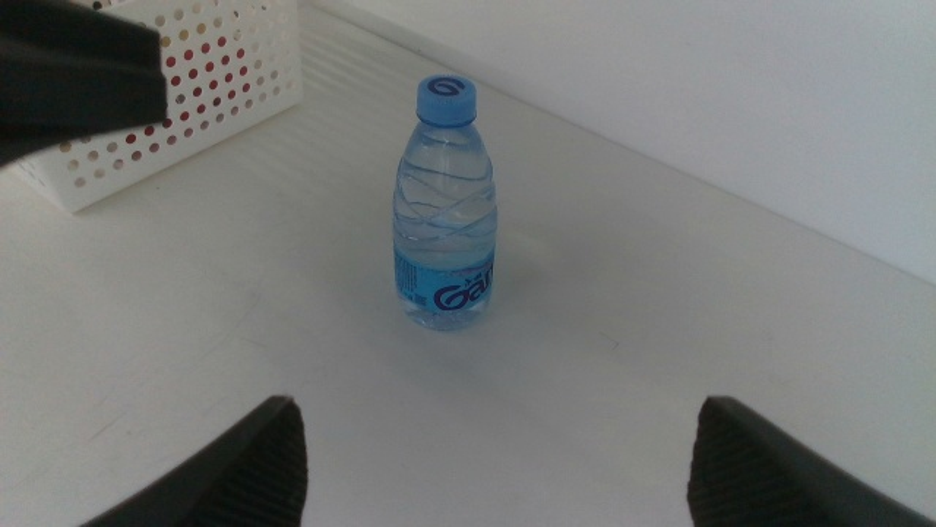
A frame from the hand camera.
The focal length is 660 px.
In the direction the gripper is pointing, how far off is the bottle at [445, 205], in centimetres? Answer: It's 25.7 cm.
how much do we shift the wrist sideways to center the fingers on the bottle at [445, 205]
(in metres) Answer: 0.021 m to the left, approximately.
